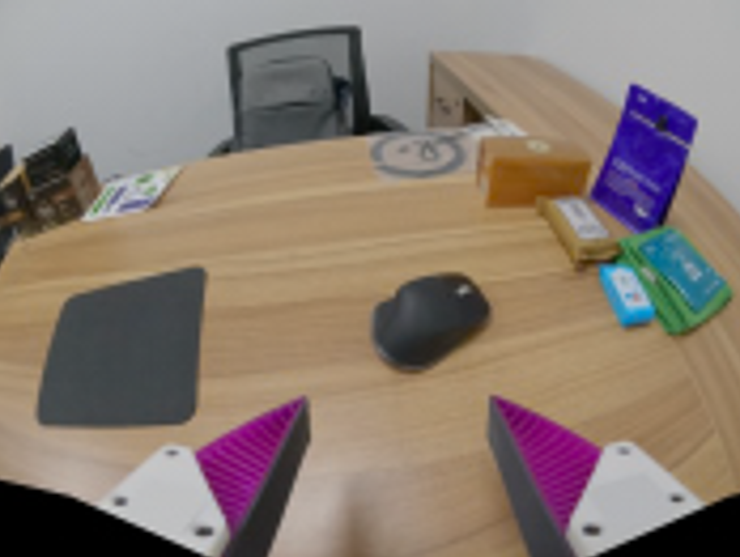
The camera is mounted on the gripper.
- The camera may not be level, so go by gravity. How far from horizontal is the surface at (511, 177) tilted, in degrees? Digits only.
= 88
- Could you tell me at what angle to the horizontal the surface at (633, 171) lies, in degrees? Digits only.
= 77
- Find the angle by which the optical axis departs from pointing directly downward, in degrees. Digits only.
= 44
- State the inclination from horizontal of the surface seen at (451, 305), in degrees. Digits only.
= 26
